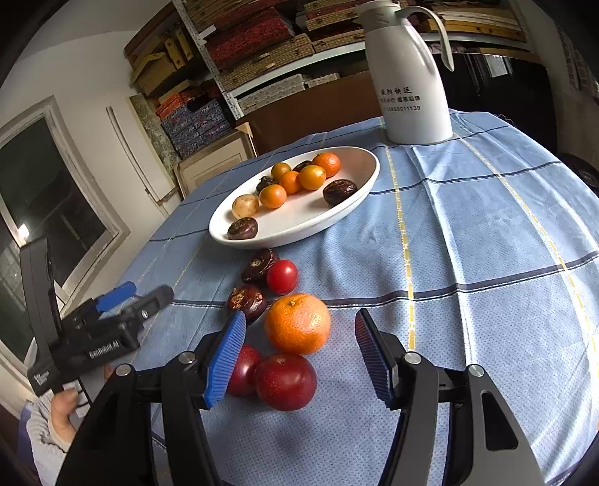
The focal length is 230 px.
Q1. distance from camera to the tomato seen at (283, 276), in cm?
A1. 20.0 centimetres.

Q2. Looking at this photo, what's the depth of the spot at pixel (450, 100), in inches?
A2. 35.8 inches.

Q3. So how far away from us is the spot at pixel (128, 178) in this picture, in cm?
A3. 109.7 centimetres.

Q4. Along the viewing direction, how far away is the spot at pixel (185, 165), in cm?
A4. 134.1 centimetres.

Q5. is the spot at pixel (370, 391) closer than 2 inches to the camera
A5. Nope.

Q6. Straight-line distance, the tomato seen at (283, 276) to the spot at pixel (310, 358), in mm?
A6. 74 millimetres.

